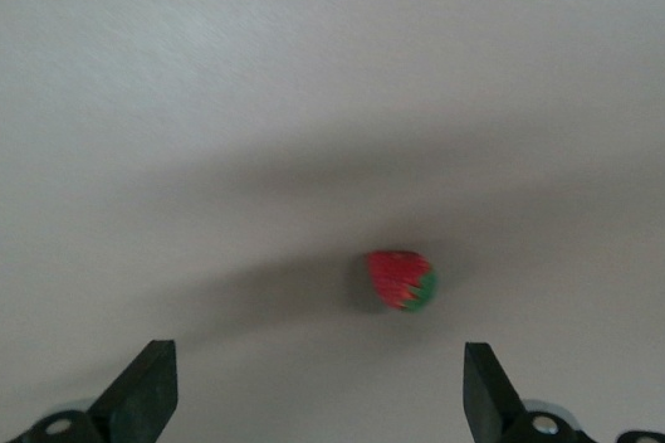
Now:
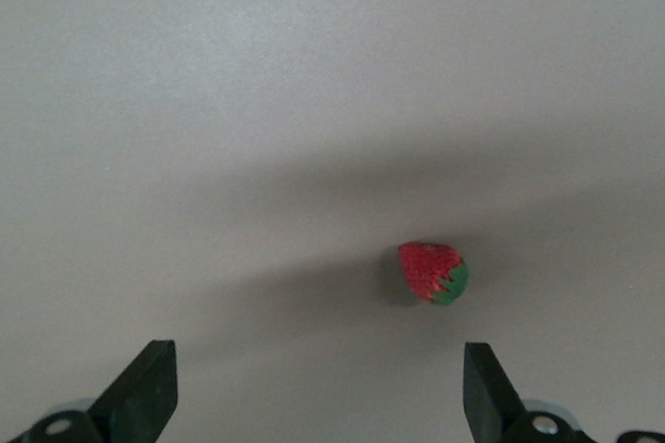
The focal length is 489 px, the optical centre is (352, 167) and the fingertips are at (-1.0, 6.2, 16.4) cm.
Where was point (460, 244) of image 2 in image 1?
[428, 249]
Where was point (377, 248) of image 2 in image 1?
[345, 252]
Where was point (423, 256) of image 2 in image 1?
[391, 264]
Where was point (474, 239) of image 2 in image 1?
[441, 242]
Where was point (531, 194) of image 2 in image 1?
[494, 195]
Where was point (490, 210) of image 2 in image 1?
[456, 213]
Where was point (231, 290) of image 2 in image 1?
[200, 290]
